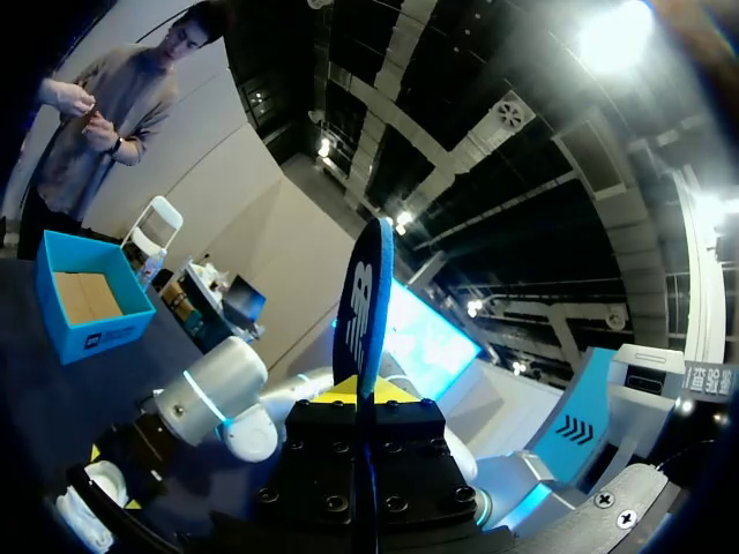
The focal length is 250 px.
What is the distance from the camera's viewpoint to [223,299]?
1.585 meters

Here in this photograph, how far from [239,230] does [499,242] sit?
462.1cm

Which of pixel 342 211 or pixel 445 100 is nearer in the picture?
pixel 445 100

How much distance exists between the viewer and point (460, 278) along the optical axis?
20.815 ft

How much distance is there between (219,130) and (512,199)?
14.104ft

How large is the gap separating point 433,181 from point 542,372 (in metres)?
6.168

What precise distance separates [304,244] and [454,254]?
448.4cm

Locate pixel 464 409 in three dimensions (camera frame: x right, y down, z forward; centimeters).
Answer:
(103.2, 135.0, 221.0)

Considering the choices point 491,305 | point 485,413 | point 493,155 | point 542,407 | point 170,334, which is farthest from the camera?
point 491,305

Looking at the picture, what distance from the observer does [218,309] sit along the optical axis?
4.855 ft

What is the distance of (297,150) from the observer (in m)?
6.336

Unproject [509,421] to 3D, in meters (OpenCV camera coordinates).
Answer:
(1.550, 1.522, 2.019)

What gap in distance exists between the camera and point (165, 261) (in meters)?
1.868

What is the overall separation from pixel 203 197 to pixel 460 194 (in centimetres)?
432.2

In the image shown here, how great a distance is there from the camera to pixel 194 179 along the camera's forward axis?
5.736 ft

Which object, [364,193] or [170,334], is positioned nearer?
[170,334]

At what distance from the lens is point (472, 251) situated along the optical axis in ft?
17.233

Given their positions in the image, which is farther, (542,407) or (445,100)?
(445,100)

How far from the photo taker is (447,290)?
6.850 m

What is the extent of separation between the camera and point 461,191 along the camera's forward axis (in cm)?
428.0

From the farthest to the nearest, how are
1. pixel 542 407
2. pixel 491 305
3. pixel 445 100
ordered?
pixel 491 305 → pixel 445 100 → pixel 542 407

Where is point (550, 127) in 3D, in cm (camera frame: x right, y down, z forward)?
(242.4, -206.4, 205.6)

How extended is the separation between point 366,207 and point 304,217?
483.4 centimetres
